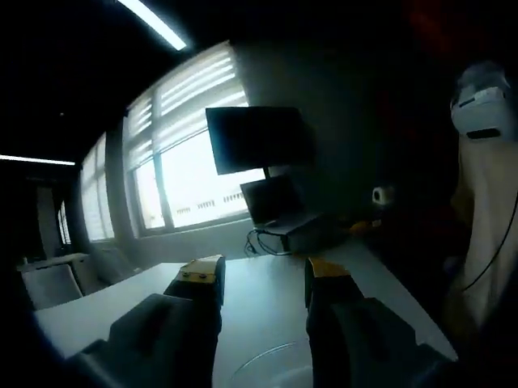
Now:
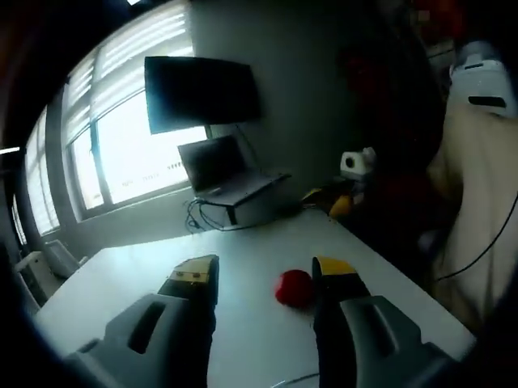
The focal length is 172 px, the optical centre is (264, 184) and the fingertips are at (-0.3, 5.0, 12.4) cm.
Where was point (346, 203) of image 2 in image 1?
[363, 226]
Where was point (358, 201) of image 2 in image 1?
[375, 225]
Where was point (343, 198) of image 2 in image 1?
[362, 222]
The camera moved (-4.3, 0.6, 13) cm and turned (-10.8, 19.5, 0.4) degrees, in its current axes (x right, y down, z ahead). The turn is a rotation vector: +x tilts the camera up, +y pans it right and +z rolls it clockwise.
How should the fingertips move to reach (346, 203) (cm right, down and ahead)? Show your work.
Same point in image 1: (363, 226)
Lens distortion: too large to triangulate
Depth by eye ≈ 29.4 cm
Right of the camera ≈ 15.3 cm
Down from the camera ≈ 3.5 cm
From the fingertips = (right, down, depth) - fingertips = (15.3, 3.5, 29.4) - (-0.3, 5.0, 12.4) = (15.6, -1.5, 17.0) cm
Between the fingers? no
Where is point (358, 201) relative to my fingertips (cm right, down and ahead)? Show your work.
Same point in image 1: (375, 225)
Lens distortion: too large to triangulate
Depth by eye ≈ 30.4 cm
Right of the camera ≈ 18.7 cm
Down from the camera ≈ 3.4 cm
From the fingertips = (right, down, depth) - fingertips = (18.7, 3.4, 30.4) - (-0.3, 5.0, 12.4) = (19.0, -1.6, 18.0) cm
Between the fingers? no
